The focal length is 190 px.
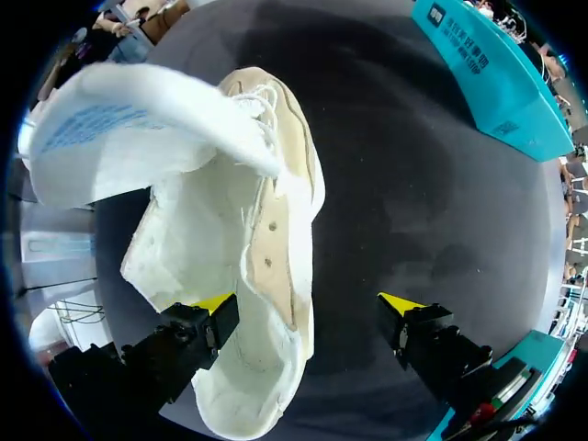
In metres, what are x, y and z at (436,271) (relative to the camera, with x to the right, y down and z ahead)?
(0.139, 0.049, 0.170)

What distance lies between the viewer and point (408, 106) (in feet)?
0.588

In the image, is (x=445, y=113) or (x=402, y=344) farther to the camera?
(x=445, y=113)

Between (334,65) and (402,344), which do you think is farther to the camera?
(334,65)

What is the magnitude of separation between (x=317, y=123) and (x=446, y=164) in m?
0.157

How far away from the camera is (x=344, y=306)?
17.1 cm

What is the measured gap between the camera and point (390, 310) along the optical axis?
9.0 centimetres

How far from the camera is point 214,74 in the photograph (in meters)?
0.187

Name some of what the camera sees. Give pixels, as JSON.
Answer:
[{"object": "shoe", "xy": [212, 221]}]

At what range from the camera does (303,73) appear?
0.184 meters

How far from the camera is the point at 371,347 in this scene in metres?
0.168

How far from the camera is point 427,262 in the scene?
171mm

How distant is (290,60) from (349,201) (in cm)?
20.7

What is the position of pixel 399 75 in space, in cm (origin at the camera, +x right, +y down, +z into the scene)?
(12.6, -20.5, 18.2)

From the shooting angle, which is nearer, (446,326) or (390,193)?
(446,326)

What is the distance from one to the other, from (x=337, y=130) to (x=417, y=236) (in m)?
0.135

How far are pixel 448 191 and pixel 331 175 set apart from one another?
13.8 cm

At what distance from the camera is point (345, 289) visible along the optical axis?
17.2cm
